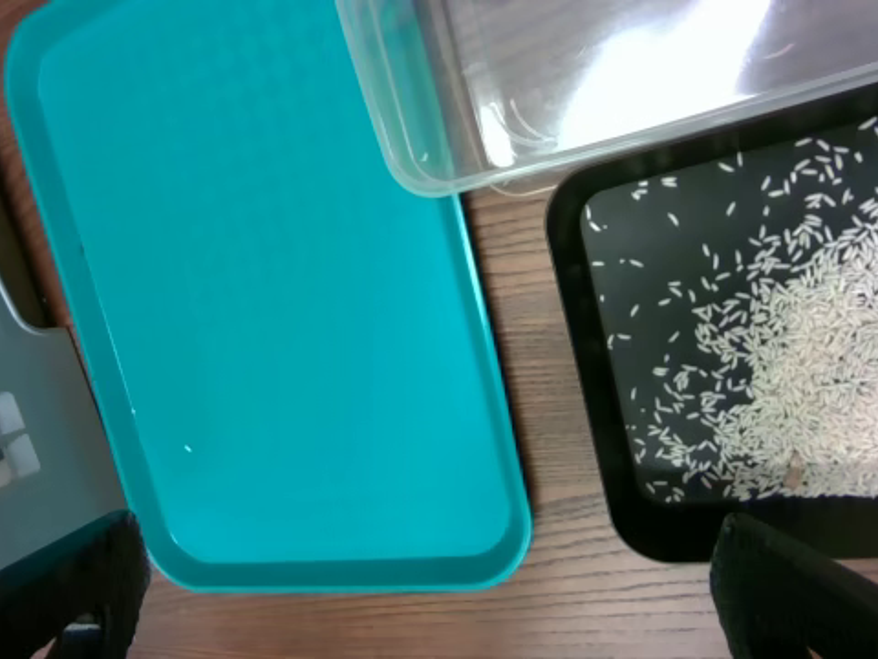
**Question:** My fingers vs the teal tray near (275,299): how far apart, left to right?
Options: left: 10 centimeters | right: 10 centimeters
**Answer:** left: 10 centimeters

**Question:** Measured only along the gripper's pointing direction, how far away from the fingertips is the teal tray near (275,299)?
Options: 27 centimeters | 42 centimeters
**Answer:** 27 centimeters

